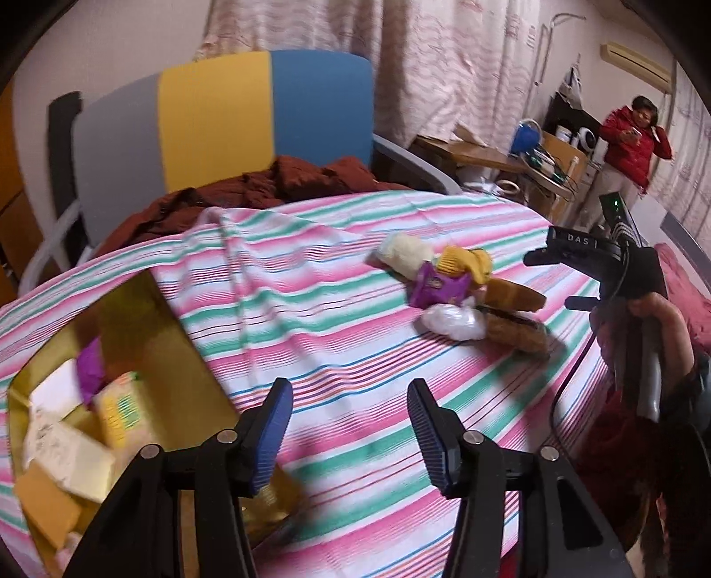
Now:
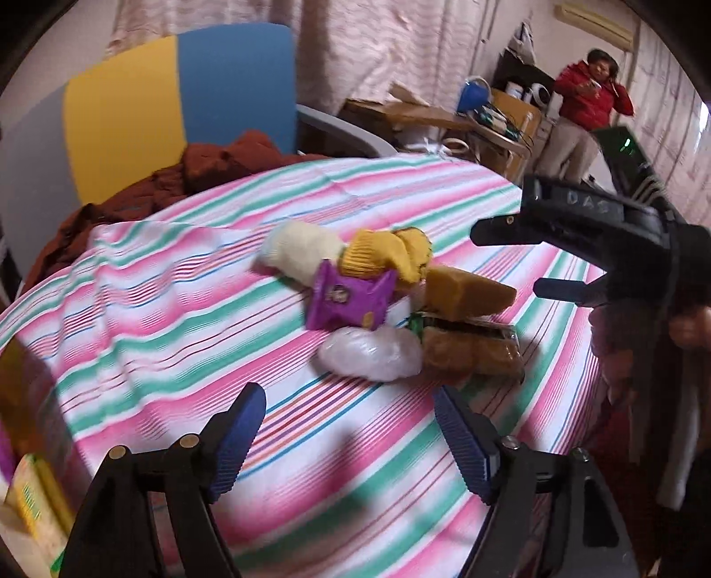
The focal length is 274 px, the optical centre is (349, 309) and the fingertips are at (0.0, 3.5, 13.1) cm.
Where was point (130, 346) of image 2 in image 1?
[274, 296]
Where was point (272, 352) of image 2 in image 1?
[386, 316]
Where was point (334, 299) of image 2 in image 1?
[432, 285]
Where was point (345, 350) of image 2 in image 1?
[442, 315]
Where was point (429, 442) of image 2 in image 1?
[488, 384]
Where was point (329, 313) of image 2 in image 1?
[428, 295]
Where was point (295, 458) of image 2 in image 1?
[404, 380]
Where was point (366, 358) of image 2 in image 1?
[455, 322]
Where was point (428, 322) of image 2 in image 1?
[489, 311]
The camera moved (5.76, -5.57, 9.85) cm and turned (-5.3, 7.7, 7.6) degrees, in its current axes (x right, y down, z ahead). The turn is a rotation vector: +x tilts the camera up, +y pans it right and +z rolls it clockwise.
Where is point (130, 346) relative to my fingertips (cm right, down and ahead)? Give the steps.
Same point in image 1: (274, 296)
Lens distortion: too large to triangulate
Estimated depth ≈ 16.6 cm
Right of the camera ≈ -17.5 cm
Down from the camera ≈ 2.9 cm
From the fingertips = (right, down, depth) − fingertips = (-17.5, 2.9, 16.6) − (0.0, 3.5, 13.1) = (-17.5, -0.6, 3.5) cm
Between the fingers? no
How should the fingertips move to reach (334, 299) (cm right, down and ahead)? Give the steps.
Same point in image 1: (432, 285)
Lens distortion: too large to triangulate
Estimated depth ≈ 20.0 cm
Right of the camera = (x − centre x) × depth ÷ focal length = (334 − 349) × 20.0 ÷ 274 = -1.1 cm
Down from the camera = (y − centre y) × depth ÷ focal length = (299 − 309) × 20.0 ÷ 274 = -0.7 cm
From the fingertips = (right, down, depth) − fingertips = (-1.1, -0.7, 20.0) − (0.0, 3.5, 13.1) = (-1.1, -4.2, 6.9) cm
Between the fingers? no
